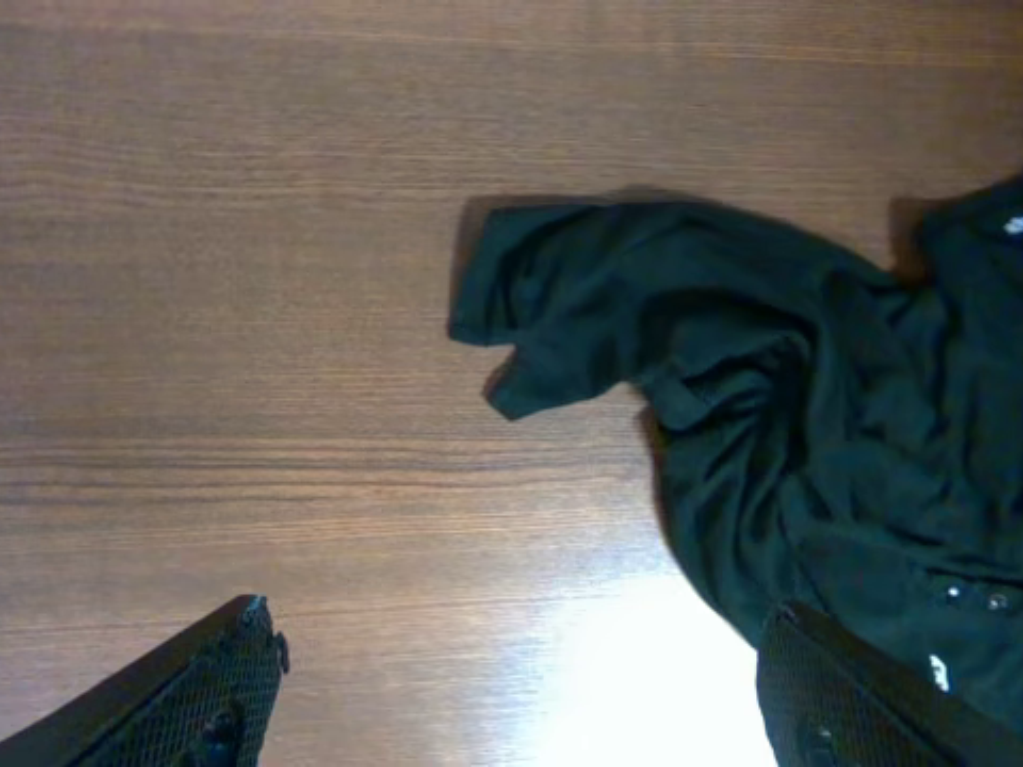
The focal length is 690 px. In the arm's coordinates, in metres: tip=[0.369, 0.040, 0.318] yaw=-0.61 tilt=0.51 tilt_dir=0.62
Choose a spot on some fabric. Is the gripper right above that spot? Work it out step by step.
Fabric: pixel (894, 416)
Spot straight below the gripper: (421, 465)
Error right in the picture ≈ 0.310 m
Error up in the picture ≈ 0.030 m
Picture right, in the arm's axes = (cos(yaw), sin(yaw)) = (cos(-0.61), sin(-0.61)) = (0.820, -0.573)
Picture up, in the arm's axes = (-sin(yaw), cos(yaw)) = (0.573, 0.820)
Move = error right × picture right + error up × picture up = 0.310 × (0.820, -0.573) + 0.030 × (0.573, 0.820) = (0.271, -0.153) m
New position = tip + move = (0.369, 0.040) + (0.271, -0.153) = (0.640, -0.113) m
Length of the move = √(0.271² + (-0.153)²) = 0.311 m
Lined up (within 0.02 m)? 0.311 ≥ 0.02, so no
